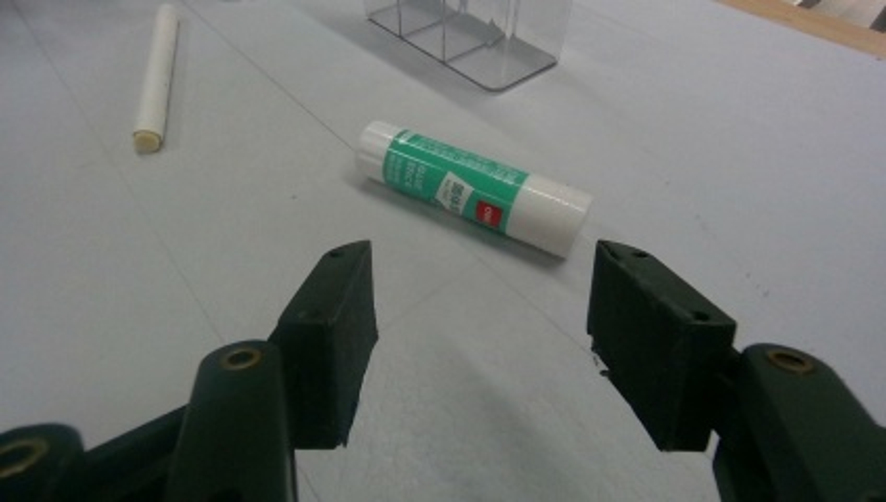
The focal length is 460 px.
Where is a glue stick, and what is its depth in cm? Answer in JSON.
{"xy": [473, 201], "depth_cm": 17.4}
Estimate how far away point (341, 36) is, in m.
0.29
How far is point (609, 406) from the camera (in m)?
0.14
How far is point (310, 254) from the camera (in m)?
0.18
